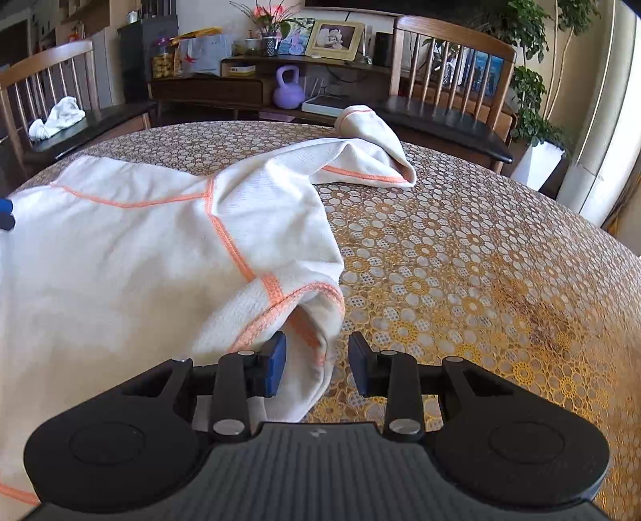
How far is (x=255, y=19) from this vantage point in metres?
1.399

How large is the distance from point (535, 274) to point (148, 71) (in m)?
2.617

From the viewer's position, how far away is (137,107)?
717 millimetres

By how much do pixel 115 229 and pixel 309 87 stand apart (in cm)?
174.5

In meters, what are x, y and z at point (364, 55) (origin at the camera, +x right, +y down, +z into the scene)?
(0.257, -1.213, 1.372)

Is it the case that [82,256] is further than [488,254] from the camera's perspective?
No

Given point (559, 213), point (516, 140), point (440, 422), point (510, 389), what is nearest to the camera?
point (510, 389)

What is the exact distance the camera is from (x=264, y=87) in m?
1.472

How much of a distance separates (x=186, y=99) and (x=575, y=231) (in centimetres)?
222.5

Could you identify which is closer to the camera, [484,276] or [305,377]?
[305,377]

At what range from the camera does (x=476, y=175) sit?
37.9 centimetres

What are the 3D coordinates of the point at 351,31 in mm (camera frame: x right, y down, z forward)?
(188, -1367, 1323)

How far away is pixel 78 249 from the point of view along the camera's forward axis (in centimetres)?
20.7

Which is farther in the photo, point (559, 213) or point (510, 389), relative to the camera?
point (559, 213)

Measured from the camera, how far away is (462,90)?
114.0 cm

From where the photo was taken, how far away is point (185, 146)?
37.8 cm

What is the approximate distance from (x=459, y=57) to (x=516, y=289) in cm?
137.3

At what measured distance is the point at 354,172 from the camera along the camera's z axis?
30.6 centimetres

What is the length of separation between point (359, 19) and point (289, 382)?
1892 mm

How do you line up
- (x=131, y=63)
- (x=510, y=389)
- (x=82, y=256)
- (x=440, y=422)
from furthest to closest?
1. (x=131, y=63)
2. (x=82, y=256)
3. (x=440, y=422)
4. (x=510, y=389)

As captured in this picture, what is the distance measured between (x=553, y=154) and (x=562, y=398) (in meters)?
1.433

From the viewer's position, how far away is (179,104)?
1.897 metres

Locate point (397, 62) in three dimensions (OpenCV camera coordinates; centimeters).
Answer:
(27.7, -72.8, 84.7)
